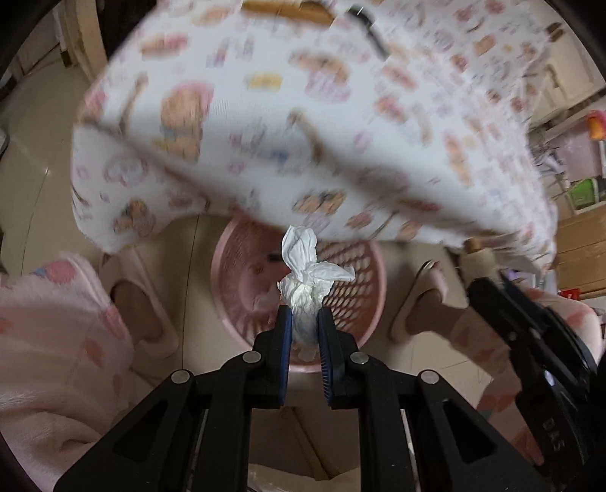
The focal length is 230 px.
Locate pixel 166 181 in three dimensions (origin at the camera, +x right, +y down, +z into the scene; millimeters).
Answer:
(-101, -53, 148)

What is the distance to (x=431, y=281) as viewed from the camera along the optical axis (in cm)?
56.7

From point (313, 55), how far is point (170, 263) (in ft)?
1.525

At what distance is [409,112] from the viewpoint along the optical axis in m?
0.119

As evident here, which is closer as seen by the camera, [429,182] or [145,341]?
[429,182]

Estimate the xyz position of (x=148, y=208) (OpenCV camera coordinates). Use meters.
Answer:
(-0.130, -0.037, 0.164)

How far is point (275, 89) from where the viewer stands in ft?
0.296

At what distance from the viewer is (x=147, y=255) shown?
1.399 ft

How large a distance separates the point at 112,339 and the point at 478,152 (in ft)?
1.360

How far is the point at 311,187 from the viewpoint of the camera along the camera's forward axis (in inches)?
5.52

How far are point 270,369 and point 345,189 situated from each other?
0.379ft

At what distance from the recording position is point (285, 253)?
143 millimetres

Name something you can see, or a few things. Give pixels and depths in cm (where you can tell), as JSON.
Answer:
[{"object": "crumpled white tissue", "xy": [309, 271], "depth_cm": 13.7}, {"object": "pink plastic basket", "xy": [364, 265], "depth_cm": 35.9}, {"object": "spool", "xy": [479, 254]}]

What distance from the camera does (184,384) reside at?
0.061 m

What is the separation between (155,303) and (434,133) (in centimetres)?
50.3

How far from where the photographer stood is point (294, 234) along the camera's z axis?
14.9 centimetres

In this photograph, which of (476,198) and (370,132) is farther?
(476,198)

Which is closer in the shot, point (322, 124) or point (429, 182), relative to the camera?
point (322, 124)
